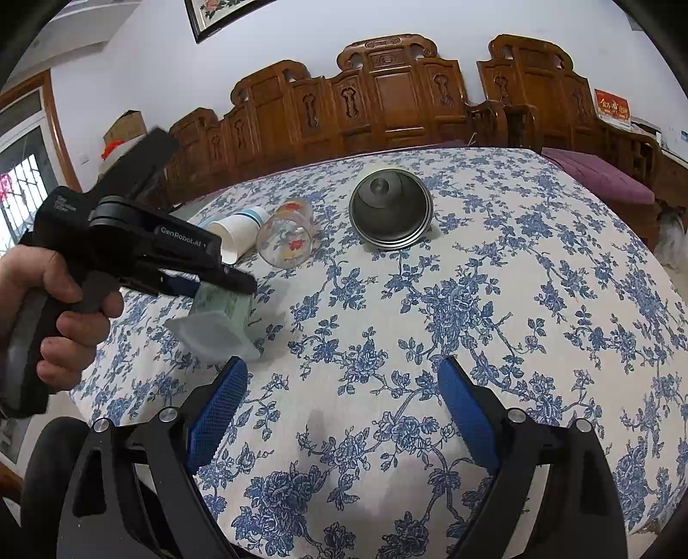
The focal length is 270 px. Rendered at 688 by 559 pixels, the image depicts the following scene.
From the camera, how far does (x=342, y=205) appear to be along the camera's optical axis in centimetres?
43.2

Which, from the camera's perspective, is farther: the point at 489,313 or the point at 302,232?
the point at 302,232

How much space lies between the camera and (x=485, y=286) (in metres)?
0.216

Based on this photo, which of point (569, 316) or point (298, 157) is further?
point (298, 157)

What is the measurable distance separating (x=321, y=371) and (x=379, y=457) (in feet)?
0.262

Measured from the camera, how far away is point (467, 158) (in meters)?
0.513

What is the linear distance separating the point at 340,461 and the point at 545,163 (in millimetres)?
698

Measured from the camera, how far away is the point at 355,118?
1.167 meters

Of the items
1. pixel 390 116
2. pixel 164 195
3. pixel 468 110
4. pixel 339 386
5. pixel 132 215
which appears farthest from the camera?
pixel 164 195

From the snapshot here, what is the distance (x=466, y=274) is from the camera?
23.5 cm

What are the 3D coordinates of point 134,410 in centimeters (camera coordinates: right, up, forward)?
(-21.9, -12.7, 19.3)

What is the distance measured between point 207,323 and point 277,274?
5.67 inches

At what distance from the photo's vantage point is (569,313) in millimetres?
163

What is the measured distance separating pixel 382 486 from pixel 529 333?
15.3 centimetres

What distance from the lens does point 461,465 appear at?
0.116 m

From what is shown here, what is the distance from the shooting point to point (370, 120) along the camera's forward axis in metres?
1.155

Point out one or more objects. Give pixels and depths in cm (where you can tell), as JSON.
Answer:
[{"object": "white paper cup", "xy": [241, 229], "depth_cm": 34.9}, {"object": "clear glass", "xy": [288, 237]}, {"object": "purple cushion", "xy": [602, 176]}, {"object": "blue-flowered cloth", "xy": [494, 301], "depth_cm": 20.0}]

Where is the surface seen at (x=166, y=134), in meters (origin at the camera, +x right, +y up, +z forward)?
(-0.133, 0.118, 0.141)
